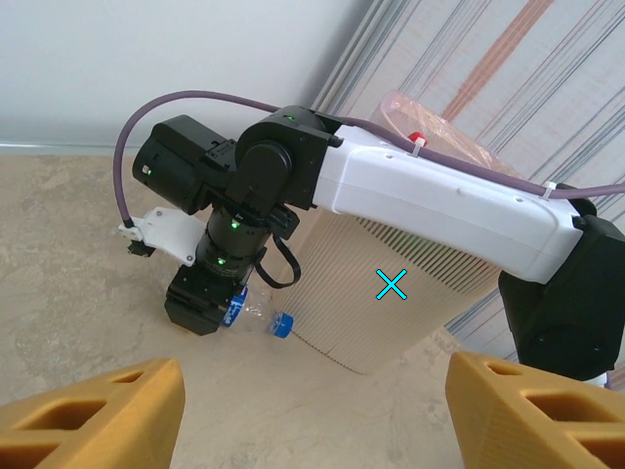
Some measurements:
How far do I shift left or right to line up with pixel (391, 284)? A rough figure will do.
About 93mm right, I think.
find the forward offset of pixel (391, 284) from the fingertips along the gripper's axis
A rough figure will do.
Roughly 302mm ahead of the tips.
